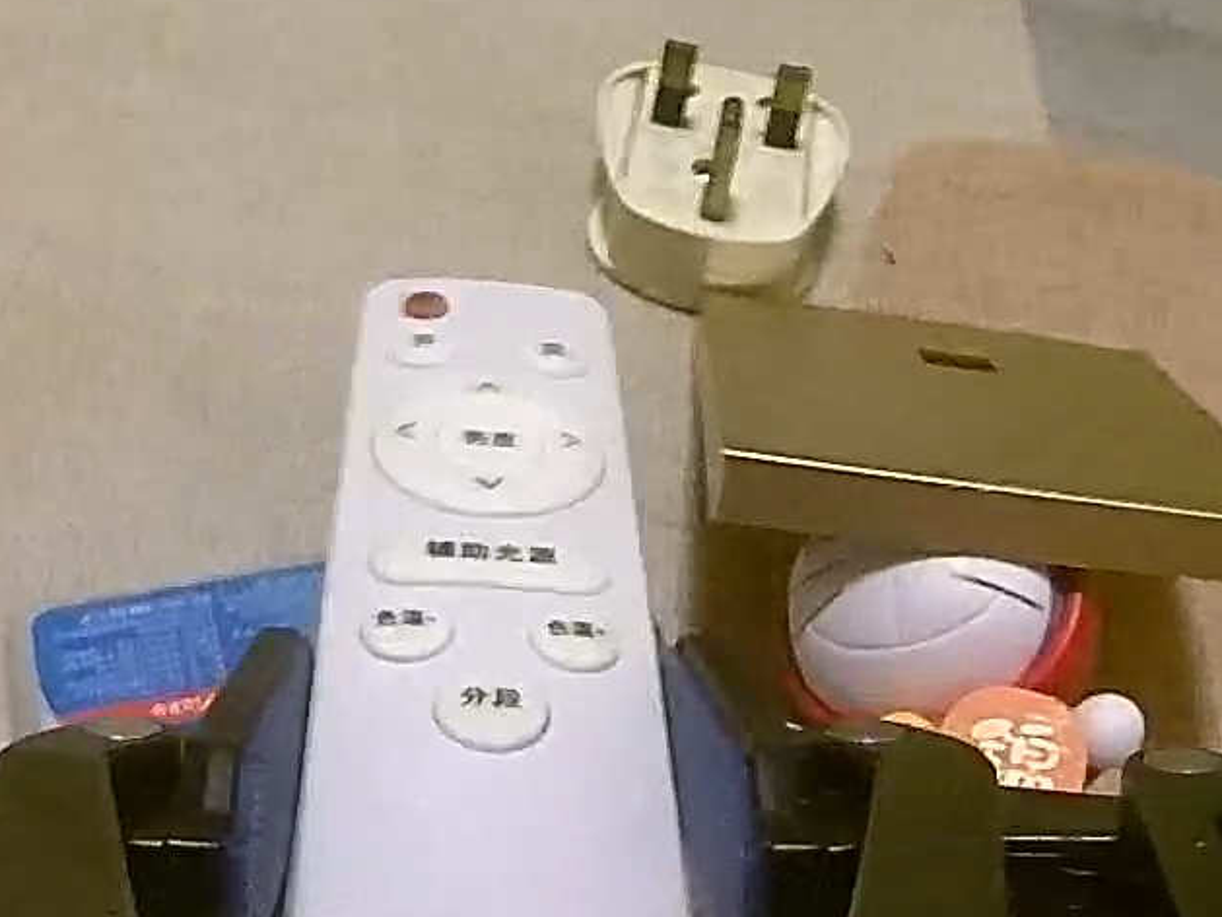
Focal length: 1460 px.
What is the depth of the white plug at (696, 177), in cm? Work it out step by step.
True size ≈ 4.3 cm
Opposite edges: (599, 157), (833, 206)
Size in pixels = √((833 - 599)² + (206 - 157)²) = 239 px
Depth = focal length · true size / size in pixels = 1460 · 4.3 / 239 = 26.3 cm
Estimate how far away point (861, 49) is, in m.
0.32
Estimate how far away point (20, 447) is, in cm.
22.9
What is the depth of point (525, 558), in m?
0.15
